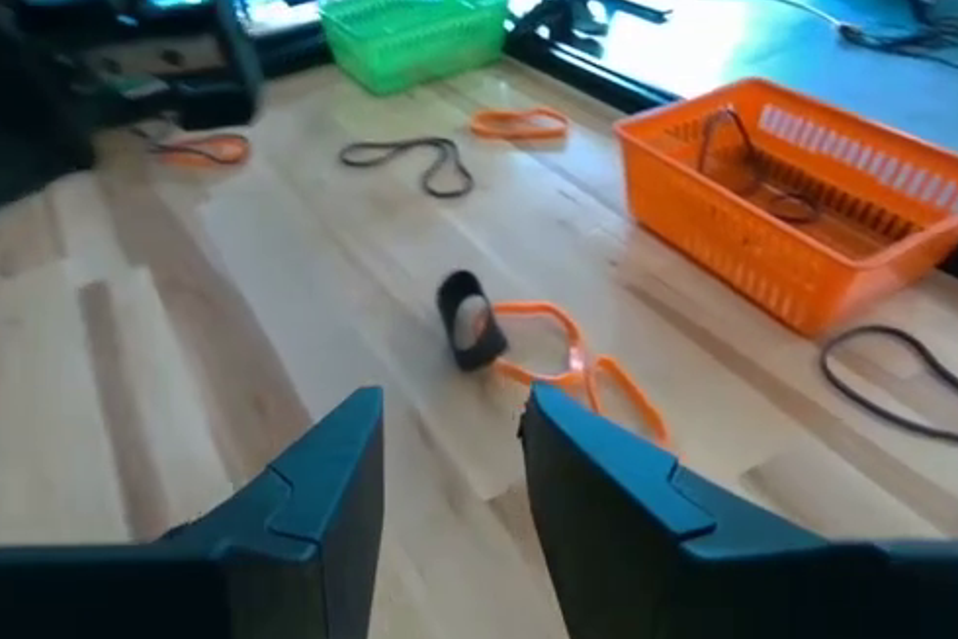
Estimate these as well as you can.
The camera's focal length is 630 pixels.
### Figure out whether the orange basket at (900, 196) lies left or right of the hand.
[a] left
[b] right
[b] right

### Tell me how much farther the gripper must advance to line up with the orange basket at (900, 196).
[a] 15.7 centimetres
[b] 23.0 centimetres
[b] 23.0 centimetres

